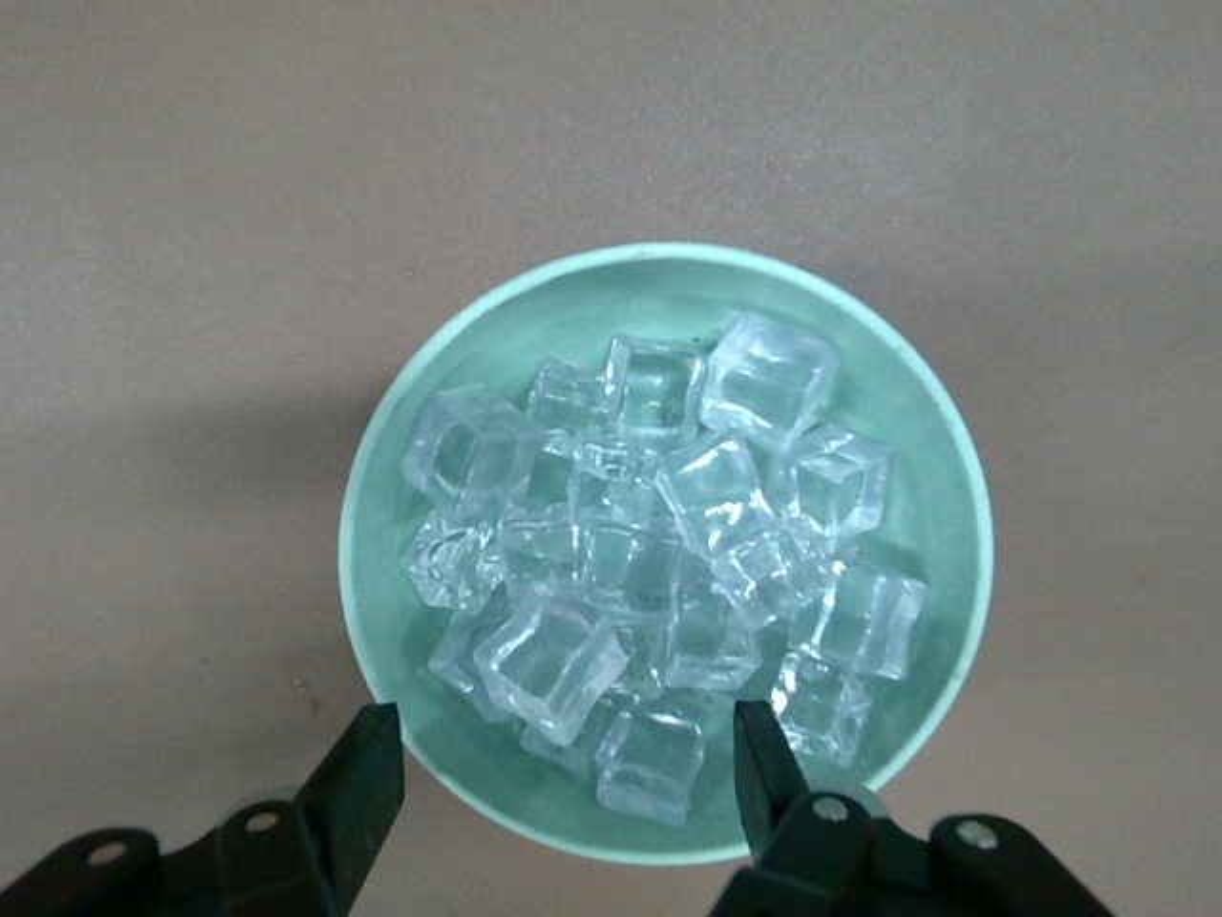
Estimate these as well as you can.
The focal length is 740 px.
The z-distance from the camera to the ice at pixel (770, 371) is 15.7 centimeters.
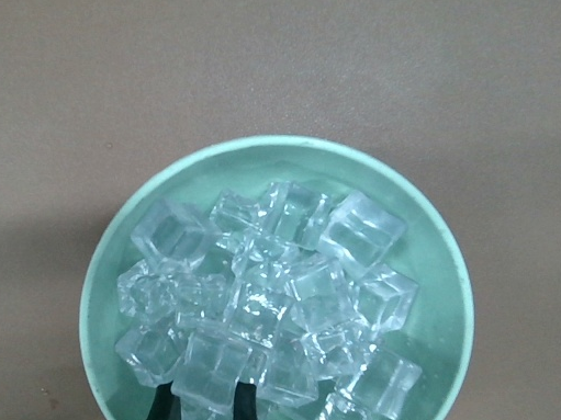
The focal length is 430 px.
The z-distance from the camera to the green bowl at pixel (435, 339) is 15.3 centimeters.
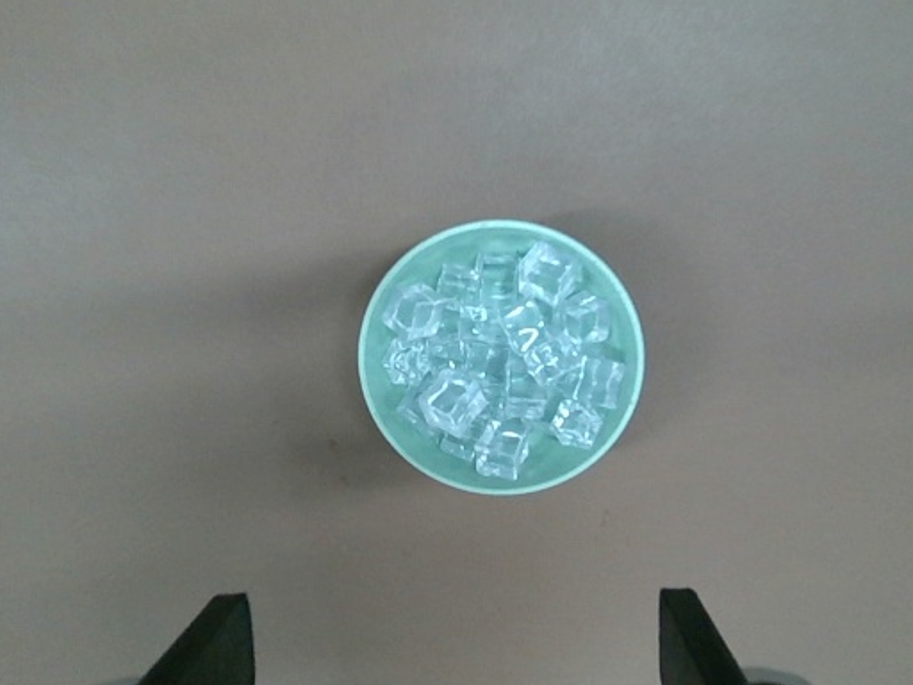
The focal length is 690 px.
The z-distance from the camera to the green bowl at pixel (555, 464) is 34.4 centimeters.
